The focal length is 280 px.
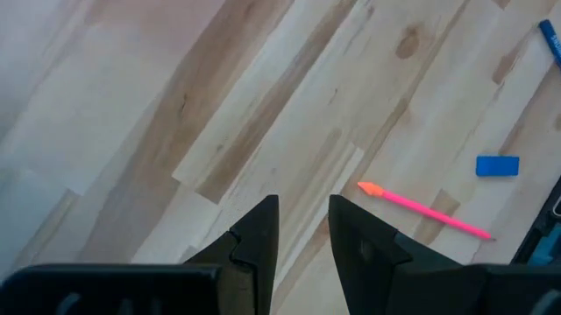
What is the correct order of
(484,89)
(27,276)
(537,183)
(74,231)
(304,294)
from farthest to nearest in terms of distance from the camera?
1. (537,183)
2. (484,89)
3. (304,294)
4. (74,231)
5. (27,276)

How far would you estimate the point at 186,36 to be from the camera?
0.223m

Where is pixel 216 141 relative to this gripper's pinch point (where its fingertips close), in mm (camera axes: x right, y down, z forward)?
(-65, -35, 125)

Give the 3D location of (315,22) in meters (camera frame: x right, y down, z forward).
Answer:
(0.028, -0.121, 0.246)

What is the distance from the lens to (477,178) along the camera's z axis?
0.989 feet

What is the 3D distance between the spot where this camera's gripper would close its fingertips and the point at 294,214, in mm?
149

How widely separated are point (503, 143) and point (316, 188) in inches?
8.69

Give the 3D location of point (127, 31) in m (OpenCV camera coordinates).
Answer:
(-0.117, -0.098, 0.212)

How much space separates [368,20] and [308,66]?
73 millimetres

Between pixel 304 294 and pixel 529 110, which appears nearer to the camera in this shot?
pixel 304 294

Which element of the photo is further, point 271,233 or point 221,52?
point 221,52

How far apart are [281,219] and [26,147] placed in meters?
0.201

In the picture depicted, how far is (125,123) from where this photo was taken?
21.7 centimetres

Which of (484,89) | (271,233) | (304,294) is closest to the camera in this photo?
(271,233)

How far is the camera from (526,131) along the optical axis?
31.3cm

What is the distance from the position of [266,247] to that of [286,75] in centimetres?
19.9

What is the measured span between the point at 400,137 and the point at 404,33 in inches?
3.89

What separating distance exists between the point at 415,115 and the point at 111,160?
10.74 inches

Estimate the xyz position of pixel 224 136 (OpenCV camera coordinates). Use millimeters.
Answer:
(-48, -19, 236)

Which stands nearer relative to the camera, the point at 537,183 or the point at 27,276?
the point at 27,276

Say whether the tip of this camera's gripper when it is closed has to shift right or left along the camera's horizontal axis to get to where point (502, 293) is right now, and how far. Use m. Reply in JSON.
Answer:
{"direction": "right", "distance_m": 0.019}

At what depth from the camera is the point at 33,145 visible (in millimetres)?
204

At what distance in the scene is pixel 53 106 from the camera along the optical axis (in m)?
0.205

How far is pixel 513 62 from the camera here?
0.301m

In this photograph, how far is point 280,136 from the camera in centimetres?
24.7

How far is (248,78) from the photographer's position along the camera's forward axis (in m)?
0.237

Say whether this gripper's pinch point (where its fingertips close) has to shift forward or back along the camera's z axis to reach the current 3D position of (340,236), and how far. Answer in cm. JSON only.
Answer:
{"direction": "back", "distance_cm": 1.9}
